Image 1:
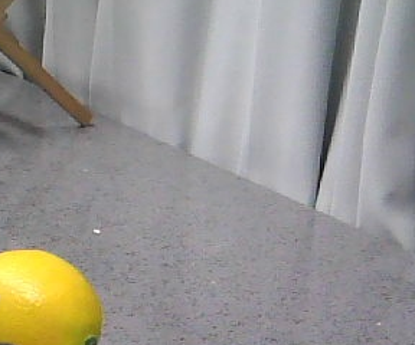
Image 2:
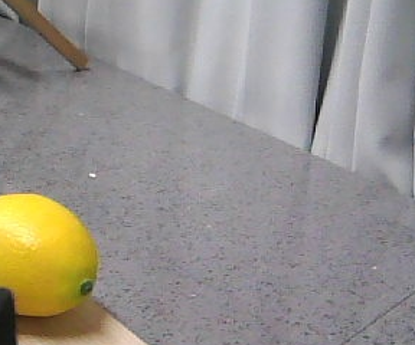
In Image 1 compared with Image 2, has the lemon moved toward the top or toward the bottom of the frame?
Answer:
toward the bottom
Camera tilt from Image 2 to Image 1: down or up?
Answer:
up
